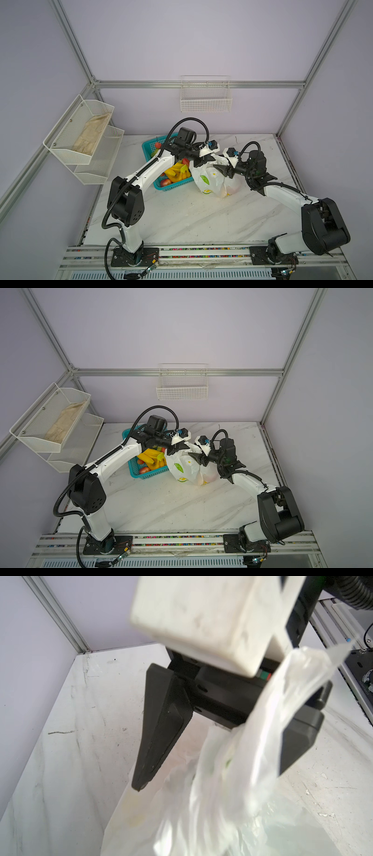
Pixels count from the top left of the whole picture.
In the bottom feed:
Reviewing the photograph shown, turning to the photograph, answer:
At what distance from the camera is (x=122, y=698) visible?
47.6 centimetres

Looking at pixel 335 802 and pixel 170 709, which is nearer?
pixel 170 709

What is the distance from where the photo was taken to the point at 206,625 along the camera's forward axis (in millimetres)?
40

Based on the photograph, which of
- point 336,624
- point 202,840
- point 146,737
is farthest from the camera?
point 336,624

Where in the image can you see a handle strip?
(284,706)

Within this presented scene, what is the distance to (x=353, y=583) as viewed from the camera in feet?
0.361

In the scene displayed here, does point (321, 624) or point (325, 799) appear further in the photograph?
point (321, 624)

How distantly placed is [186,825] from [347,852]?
0.313 meters

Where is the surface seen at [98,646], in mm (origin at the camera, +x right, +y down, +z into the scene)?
(-311, -228, 659)

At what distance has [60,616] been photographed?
55.7 cm

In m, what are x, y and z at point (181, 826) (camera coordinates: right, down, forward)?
(-0.002, 0.043, 0.078)

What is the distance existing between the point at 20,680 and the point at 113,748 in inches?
11.05

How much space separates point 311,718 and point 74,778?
1.400 feet

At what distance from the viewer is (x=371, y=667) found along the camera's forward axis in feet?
1.298

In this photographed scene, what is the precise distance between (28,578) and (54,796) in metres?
0.504

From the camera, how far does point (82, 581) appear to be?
19.80 inches

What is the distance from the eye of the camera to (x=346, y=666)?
418 mm

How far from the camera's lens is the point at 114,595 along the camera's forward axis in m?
0.532
